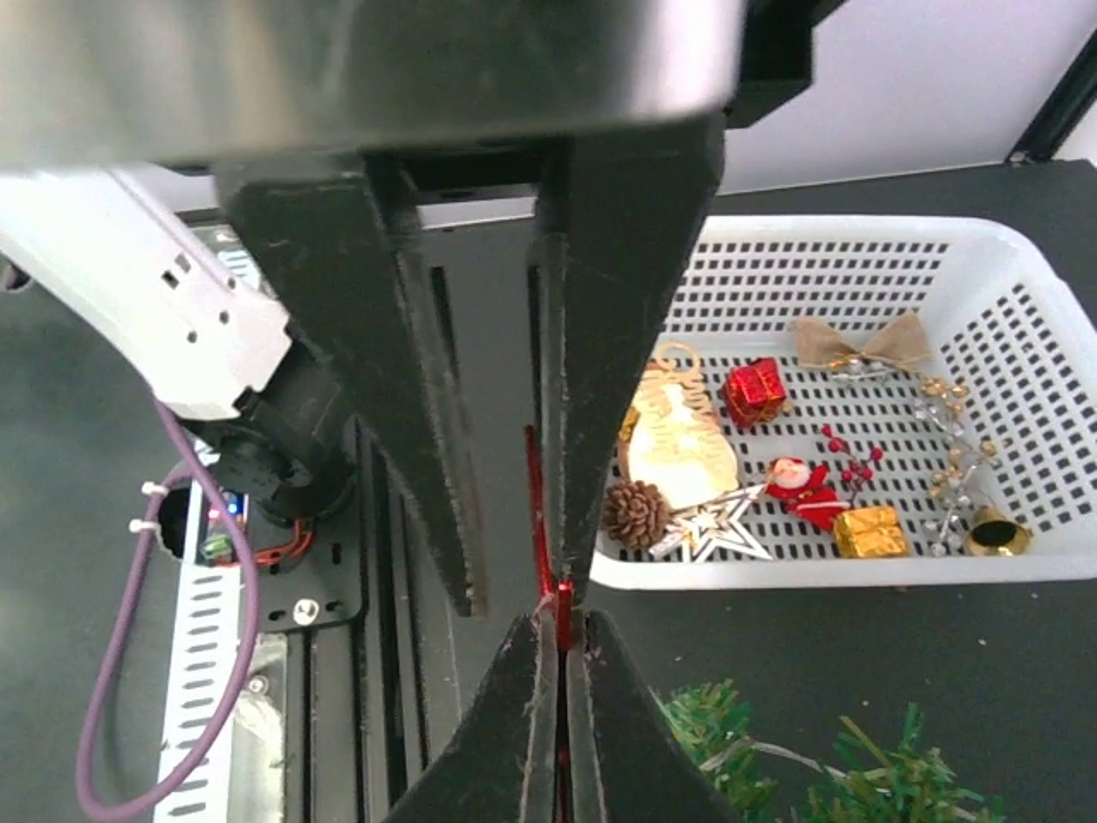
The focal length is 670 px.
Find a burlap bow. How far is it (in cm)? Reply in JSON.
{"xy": [900, 343], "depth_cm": 52.2}
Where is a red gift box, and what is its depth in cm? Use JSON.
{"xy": [756, 395], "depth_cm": 47.1}
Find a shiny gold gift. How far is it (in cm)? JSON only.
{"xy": [866, 532], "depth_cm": 41.8}
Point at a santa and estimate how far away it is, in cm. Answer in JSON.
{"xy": [801, 487], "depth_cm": 45.5}
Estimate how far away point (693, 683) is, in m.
0.405
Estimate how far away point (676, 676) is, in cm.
40.8
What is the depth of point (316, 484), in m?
0.419
